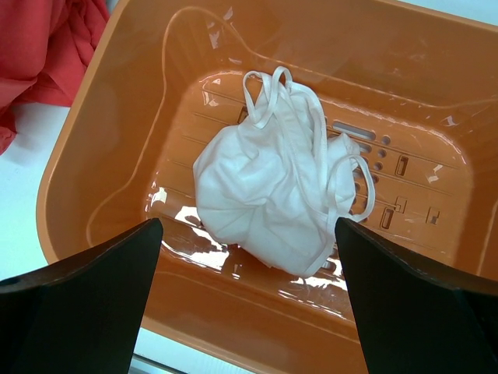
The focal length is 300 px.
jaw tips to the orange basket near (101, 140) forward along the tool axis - 11 cm.
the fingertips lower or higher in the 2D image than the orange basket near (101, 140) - Lower.
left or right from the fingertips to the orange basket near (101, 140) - Left.
